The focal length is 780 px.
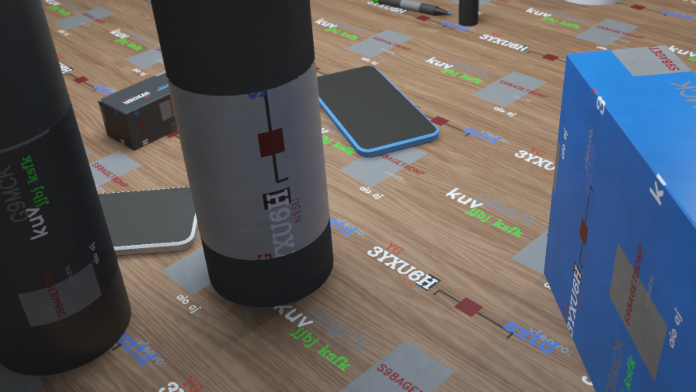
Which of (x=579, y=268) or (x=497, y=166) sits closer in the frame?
(x=579, y=268)

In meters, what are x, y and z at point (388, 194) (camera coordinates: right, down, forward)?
(0.031, -0.002, 0.611)

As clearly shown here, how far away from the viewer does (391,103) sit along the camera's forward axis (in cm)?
71.7

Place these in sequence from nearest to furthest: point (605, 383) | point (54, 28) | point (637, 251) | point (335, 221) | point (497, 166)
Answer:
point (637, 251), point (605, 383), point (335, 221), point (497, 166), point (54, 28)

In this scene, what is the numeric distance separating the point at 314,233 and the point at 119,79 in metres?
0.412

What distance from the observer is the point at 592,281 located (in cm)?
42.5

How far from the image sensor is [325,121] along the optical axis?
28.12 inches

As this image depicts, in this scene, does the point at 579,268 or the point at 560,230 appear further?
the point at 560,230

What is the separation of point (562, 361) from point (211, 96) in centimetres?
25.3

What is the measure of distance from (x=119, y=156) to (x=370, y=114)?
0.226 metres

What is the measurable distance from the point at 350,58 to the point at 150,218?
0.324 metres

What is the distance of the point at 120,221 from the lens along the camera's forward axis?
1.932 feet

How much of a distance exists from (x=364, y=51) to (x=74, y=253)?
1.541 ft

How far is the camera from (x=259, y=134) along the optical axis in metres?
0.440

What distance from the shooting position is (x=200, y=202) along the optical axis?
483 mm

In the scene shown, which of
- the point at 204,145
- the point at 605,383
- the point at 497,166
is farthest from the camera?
the point at 497,166

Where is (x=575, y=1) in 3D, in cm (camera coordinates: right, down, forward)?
(26.6, -22.7, 91.2)

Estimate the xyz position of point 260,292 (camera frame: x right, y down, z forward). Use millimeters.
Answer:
(-57, 63, 505)

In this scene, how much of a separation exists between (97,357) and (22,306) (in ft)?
0.207

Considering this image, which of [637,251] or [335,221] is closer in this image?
[637,251]

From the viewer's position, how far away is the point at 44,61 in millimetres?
397

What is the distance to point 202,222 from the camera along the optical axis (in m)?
0.495

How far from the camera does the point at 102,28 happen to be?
94.0 cm
